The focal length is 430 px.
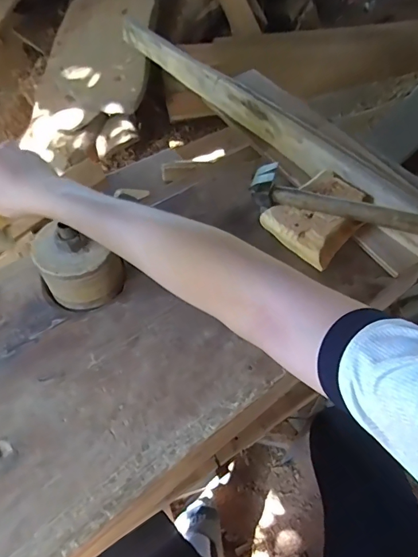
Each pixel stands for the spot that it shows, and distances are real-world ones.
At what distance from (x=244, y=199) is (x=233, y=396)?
32.9 centimetres

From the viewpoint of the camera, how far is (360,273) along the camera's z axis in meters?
0.590

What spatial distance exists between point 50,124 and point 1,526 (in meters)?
1.521

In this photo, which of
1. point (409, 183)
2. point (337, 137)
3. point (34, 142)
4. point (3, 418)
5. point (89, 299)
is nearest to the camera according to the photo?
point (3, 418)

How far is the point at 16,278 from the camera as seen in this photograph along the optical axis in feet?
1.987

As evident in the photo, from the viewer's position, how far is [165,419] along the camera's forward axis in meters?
0.482

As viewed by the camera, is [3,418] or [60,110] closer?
[3,418]

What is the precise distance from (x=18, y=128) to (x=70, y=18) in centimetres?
51.8

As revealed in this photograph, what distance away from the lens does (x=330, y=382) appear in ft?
0.979

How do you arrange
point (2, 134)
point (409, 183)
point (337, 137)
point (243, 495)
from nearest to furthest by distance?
point (409, 183)
point (337, 137)
point (243, 495)
point (2, 134)

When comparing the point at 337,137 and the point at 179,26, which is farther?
the point at 179,26

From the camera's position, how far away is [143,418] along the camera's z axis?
1.585ft

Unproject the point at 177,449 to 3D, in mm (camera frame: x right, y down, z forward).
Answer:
(-35, 191, 461)

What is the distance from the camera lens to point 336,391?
0.972 ft

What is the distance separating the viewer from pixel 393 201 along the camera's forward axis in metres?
0.595

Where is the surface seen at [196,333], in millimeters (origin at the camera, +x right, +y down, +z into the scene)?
(-15, 73, 546)

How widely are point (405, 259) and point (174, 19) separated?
1.880 meters

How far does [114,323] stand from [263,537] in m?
0.813

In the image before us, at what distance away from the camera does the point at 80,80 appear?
168.7 centimetres

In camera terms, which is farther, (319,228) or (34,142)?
(34,142)

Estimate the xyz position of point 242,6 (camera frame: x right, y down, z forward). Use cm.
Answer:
(17.0, -134.9, 223.0)

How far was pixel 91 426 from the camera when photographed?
0.476 meters

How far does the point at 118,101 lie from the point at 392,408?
1634mm
